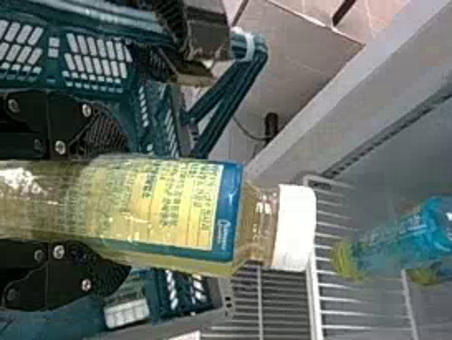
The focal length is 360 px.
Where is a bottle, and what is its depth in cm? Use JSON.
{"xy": [164, 213], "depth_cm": 14.7}
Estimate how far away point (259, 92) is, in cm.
144.0
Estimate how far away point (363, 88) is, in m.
0.365
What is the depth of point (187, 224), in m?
0.147
